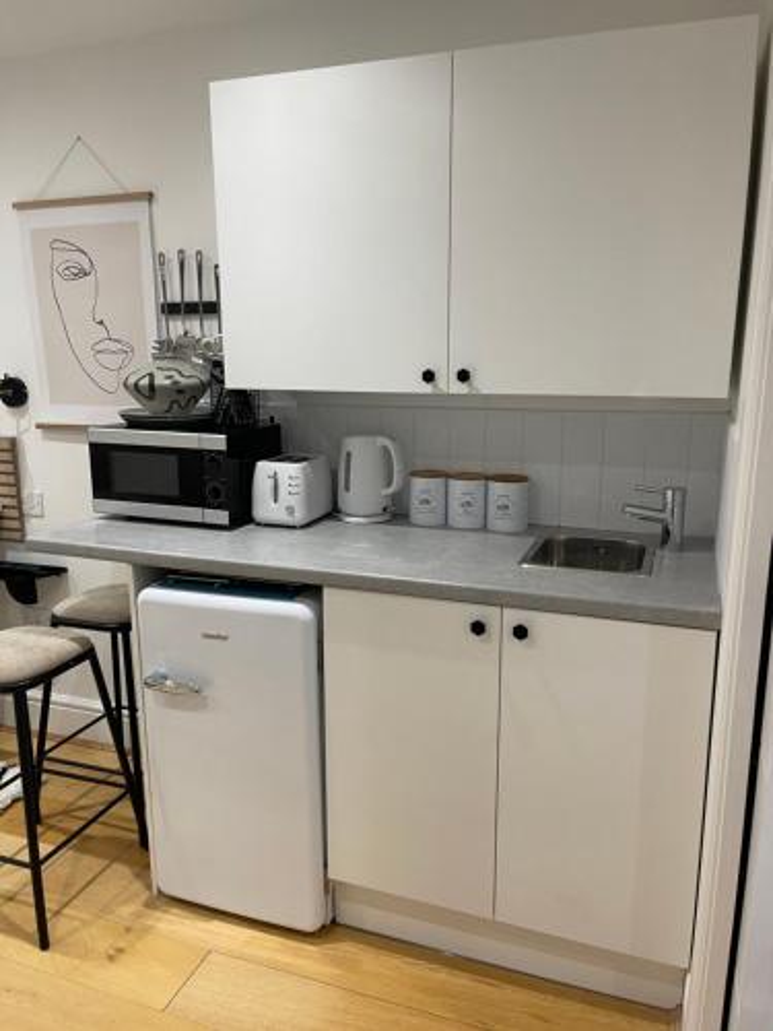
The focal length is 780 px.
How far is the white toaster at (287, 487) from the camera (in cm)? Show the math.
Opposite edges: (251, 491), (332, 491)
Physical size ≈ 23.1 cm
Size in pixels = 332 - 251 = 81 px
Depth = focal length * physical size / size in pixels = 780 * 23.1 / 81 = 222.4 cm
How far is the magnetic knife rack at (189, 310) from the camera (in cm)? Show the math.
Opposite edges: (160, 308), (219, 308)
Physical size ≈ 19.7 cm
Size in pixels = 219 - 160 = 59 px
Depth = focal length * physical size / size in pixels = 780 * 19.7 / 59 = 260.4 cm
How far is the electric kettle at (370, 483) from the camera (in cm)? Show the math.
Opposite edges: (370, 434), (370, 521)
Physical size ≈ 25.7 cm
Size in pixels = 521 - 434 = 87 px
Depth = focal length * physical size / size in pixels = 780 * 25.7 / 87 = 230.4 cm
